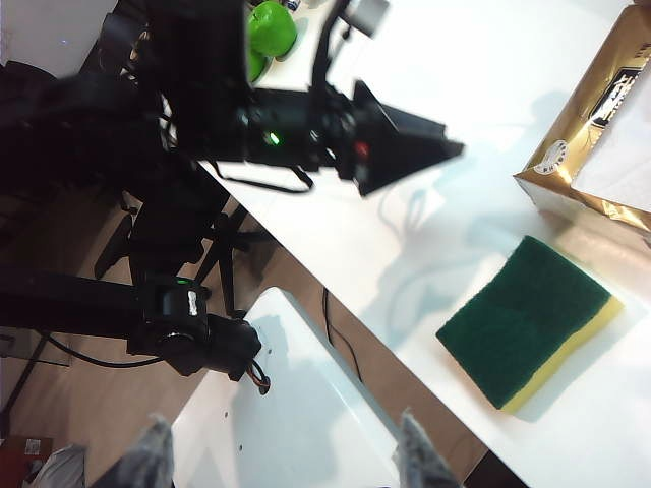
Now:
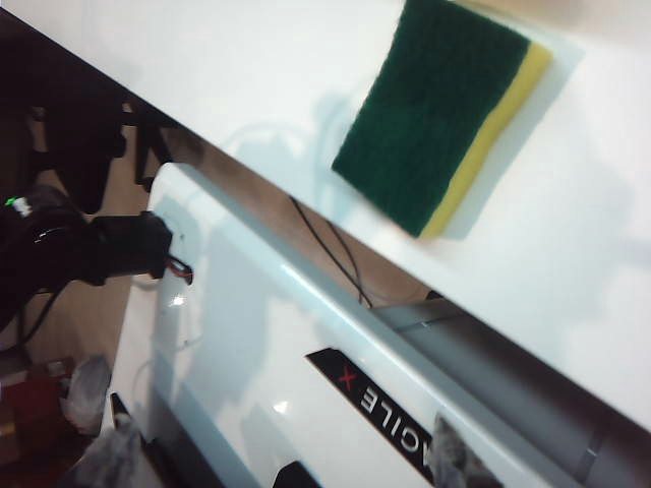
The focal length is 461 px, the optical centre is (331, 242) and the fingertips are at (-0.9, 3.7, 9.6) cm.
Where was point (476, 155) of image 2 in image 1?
[557, 359]
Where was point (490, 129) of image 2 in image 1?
[571, 345]
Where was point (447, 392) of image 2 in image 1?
out of view
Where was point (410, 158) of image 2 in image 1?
[504, 346]
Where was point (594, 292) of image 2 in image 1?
out of view
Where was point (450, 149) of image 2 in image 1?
[538, 349]
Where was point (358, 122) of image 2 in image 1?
[466, 308]
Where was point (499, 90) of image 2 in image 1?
[583, 320]
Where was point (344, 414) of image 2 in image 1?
out of view
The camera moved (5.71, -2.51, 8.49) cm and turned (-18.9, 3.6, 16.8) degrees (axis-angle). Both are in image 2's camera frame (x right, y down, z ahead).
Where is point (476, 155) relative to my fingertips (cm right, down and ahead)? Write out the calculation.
In image 1: (557, 359)
Lens distortion: small
Corrected for the turn = (557, 359) rotated by (18.9, -3.6, -16.8) degrees = (522, 142)
Shift in x = 522 - 476 = 46 px
Pixels from centre = 522 - 331 = 191 px
Depth = (focal length × move right - pixels from centre × move ahead) / shift = (461 × 5.71 - 191 × 8.49) / 46 = (2632.31 - 1621.59) / 46 = 1010.72 / 46 = 22.0 cm
Right of the camera = (x - centre x) × depth / focal length = (476 - 331) × 22.0 / 461 = 6.9 cm
Down from the camera = (y - centre y) × depth / focal length = (155 - 242) × 22.0 / 461 = -4.2 cm
Offset = (right, down, depth) - fingertips = (6.9, -4.2, 22.0) - (-0.9, 3.7, 9.6) = (7.8, -7.9, 12.4) cm
Would the fingertips close on that exact spot? no
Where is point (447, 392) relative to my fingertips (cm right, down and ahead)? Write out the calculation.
In image 1: out of view, so can't triangulate
Estimated depth ≈ 28.1 cm
Right of the camera = (x - centre x) × depth / focal length = (447 - 331) × 28.1 / 461 = 7.1 cm
Down from the camera = (y - centre y) × depth / focal length = (392 - 242) × 28.1 / 461 = 9.1 cm
Offset = (right, down, depth) - fingertips = (7.1, 9.1, 28.1) - (-0.9, 3.7, 9.6) = (8.0, 5.4, 18.5) cm
Would the fingertips close on that exact spot? no
